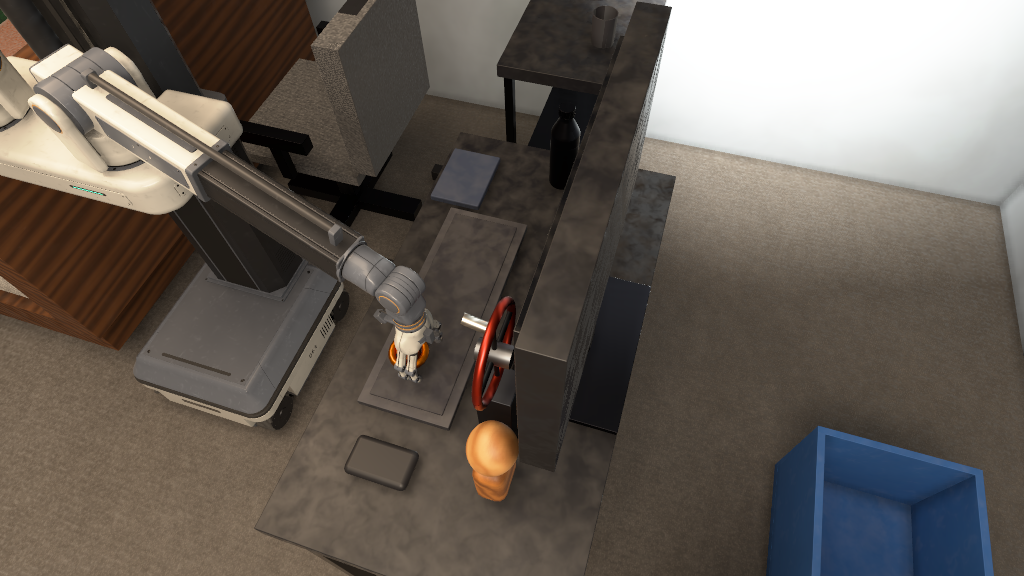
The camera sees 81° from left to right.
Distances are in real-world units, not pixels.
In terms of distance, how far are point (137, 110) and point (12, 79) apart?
1.443 feet

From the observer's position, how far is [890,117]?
2.277m

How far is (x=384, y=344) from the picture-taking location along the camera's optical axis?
1298mm

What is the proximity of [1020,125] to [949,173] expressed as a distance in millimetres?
282

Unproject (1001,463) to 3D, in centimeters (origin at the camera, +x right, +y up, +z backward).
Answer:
(152.1, -54.5, -187.5)

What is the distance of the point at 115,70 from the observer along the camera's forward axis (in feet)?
3.583

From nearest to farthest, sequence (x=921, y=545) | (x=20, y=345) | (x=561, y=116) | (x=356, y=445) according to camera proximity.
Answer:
(x=356, y=445), (x=561, y=116), (x=921, y=545), (x=20, y=345)

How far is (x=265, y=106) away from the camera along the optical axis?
83.67 inches

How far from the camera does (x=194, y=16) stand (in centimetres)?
196.7

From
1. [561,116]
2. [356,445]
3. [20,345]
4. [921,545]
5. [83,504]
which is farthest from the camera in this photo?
[20,345]

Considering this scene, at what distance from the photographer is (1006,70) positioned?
2017 millimetres

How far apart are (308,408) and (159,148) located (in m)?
1.193

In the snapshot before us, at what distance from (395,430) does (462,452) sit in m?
0.144

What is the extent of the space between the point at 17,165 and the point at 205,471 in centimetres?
108.8

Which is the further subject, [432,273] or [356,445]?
[432,273]

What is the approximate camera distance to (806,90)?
229.3cm

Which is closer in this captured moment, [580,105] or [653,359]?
[653,359]

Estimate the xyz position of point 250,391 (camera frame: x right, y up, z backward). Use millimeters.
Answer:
(-780, -309, -1799)

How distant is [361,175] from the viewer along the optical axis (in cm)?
195.3

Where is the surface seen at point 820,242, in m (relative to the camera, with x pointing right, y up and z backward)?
(1.207, 0.178, -2.361)

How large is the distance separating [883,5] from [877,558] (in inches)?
67.64

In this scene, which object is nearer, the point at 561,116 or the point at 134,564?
the point at 561,116

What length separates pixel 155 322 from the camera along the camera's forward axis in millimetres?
2231
